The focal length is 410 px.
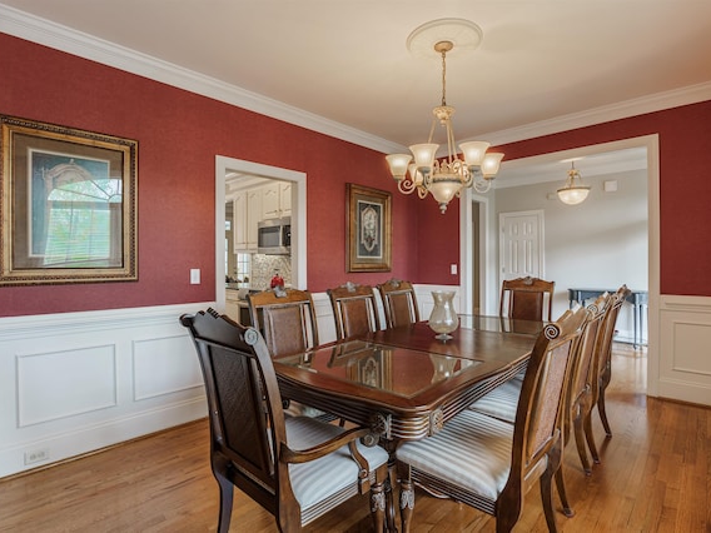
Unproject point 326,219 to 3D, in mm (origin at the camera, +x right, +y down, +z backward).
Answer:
(-294, -476, -4161)

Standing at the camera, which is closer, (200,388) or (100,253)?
(100,253)

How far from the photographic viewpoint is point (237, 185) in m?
5.69

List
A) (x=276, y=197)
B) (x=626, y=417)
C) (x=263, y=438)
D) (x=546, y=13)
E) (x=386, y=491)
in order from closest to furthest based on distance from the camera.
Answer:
1. (x=263, y=438)
2. (x=386, y=491)
3. (x=546, y=13)
4. (x=626, y=417)
5. (x=276, y=197)

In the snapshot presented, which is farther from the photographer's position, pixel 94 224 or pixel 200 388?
pixel 200 388

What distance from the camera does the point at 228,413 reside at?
1.51 meters

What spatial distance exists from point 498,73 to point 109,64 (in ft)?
8.87

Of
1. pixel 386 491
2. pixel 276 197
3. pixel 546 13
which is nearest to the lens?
pixel 386 491

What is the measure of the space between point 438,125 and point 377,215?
119 centimetres

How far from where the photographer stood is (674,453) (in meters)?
2.51

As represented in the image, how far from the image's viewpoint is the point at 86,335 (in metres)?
2.66

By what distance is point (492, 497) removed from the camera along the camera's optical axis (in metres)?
1.43

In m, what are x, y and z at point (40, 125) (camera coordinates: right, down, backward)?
(-1.86, -0.83, -2.47)

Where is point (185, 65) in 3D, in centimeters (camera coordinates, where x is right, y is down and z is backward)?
(-123, -146, -300)

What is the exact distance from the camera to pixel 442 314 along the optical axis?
7.72ft

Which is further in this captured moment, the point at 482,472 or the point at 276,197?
the point at 276,197

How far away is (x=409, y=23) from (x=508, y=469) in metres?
2.38

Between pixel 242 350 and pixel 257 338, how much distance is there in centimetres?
10

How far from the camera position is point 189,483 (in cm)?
228

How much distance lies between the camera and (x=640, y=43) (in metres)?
2.61

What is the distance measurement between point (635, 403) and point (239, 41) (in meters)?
4.12

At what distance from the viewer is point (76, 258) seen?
2603 mm

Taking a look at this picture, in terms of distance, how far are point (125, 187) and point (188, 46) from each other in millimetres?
1018
